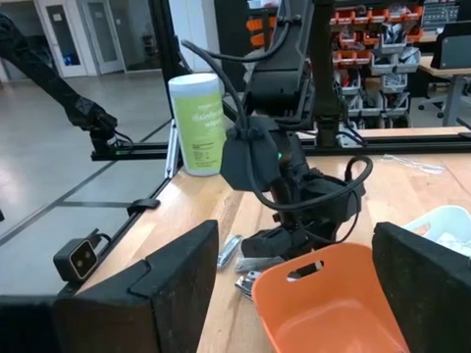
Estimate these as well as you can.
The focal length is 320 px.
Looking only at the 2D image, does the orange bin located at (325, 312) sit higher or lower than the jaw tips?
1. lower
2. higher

1. lower

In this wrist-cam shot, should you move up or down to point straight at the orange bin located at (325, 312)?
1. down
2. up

1. down

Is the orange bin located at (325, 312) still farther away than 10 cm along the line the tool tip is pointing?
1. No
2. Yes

2. Yes

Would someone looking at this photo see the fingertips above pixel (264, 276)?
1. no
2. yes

2. yes

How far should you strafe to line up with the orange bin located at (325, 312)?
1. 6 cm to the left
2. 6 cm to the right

2. 6 cm to the right

